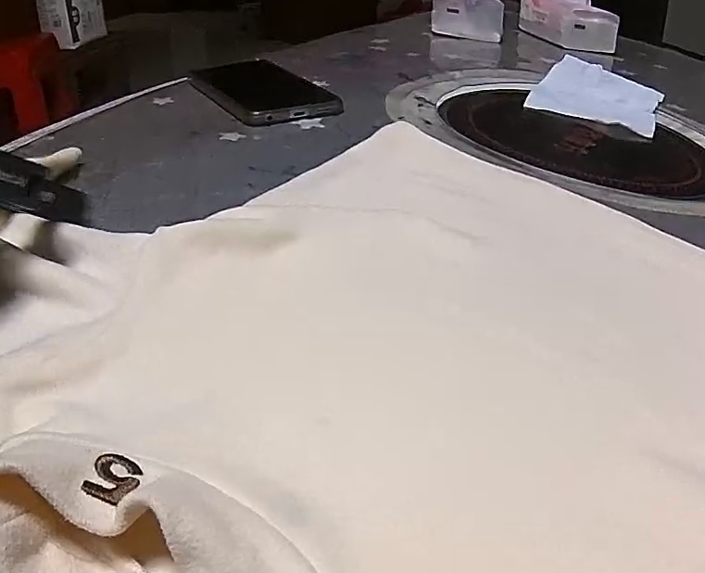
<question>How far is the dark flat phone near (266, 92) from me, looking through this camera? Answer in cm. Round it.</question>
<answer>52 cm, roughly.</answer>
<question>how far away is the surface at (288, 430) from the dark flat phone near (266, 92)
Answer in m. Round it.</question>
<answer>Approximately 0.37 m.</answer>
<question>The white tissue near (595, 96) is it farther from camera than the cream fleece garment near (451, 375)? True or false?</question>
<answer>True.</answer>
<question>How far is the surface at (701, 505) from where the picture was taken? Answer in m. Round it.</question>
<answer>The depth is 0.19 m.</answer>
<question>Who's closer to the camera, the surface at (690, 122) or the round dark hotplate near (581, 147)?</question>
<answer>I'd say the round dark hotplate near (581, 147).</answer>
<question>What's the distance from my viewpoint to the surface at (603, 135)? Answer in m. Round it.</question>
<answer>Looks like 0.53 m.</answer>
